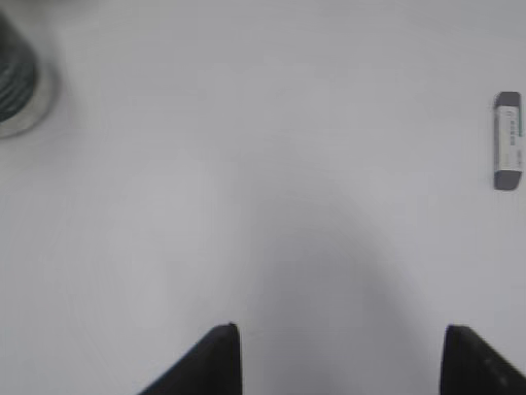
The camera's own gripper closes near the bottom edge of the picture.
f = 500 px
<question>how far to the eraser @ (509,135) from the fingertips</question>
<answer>From the fingertips, the distance to the eraser @ (509,135) comes to 26.0 cm.</answer>
